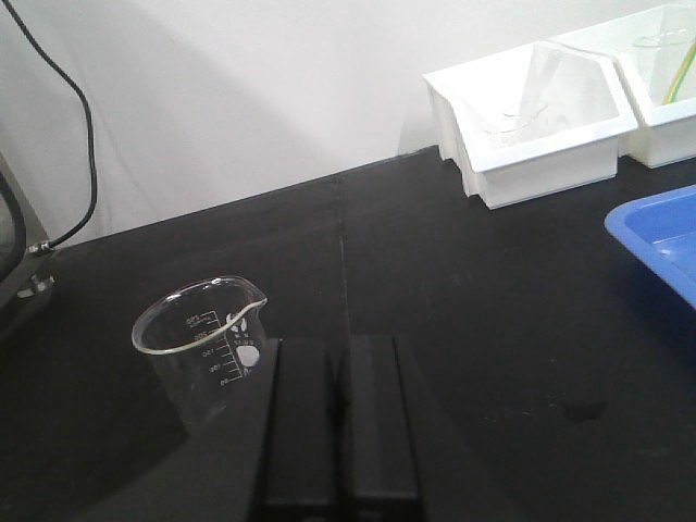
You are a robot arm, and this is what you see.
Less than 5 cm from the camera: is that where pixel (x=324, y=360) is? True or false? false
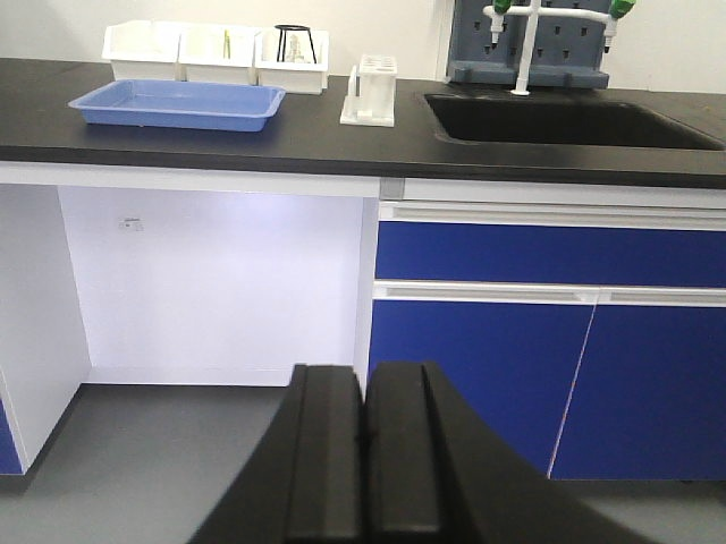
Less than 45 cm from the camera: is that where pixel (x=651, y=432) is? True or false? false
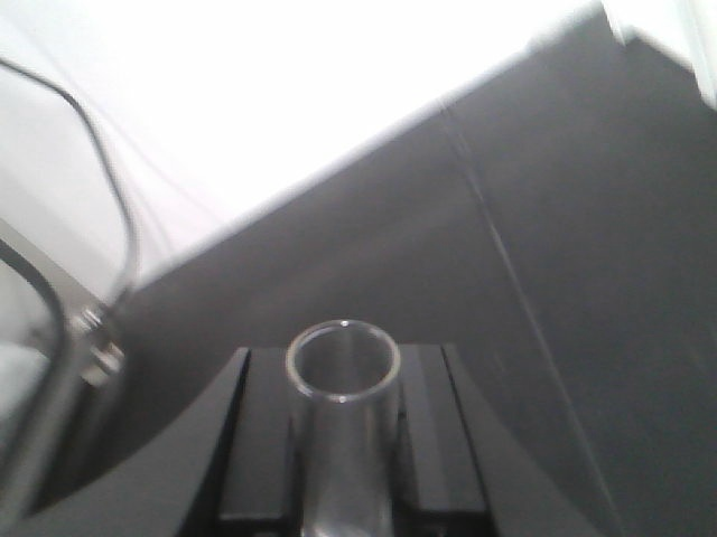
Less than 30 cm from the camera: is that where pixel (x=24, y=199) is? True or false? false
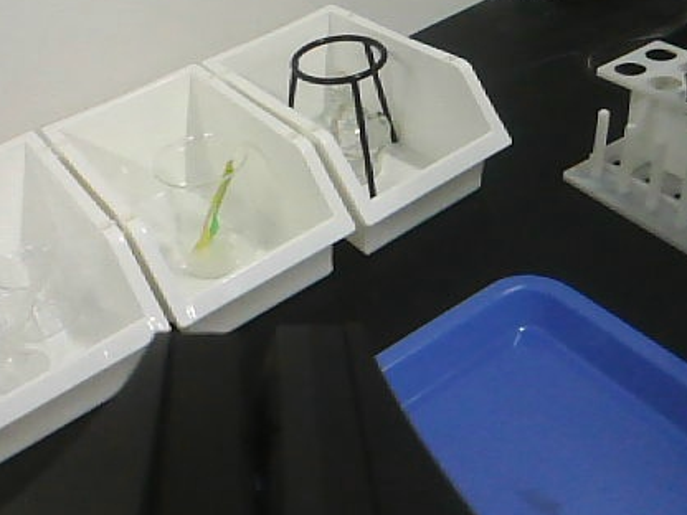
Less than 4 cm from the camera: is that where pixel (x=260, y=504) is? True or false? false
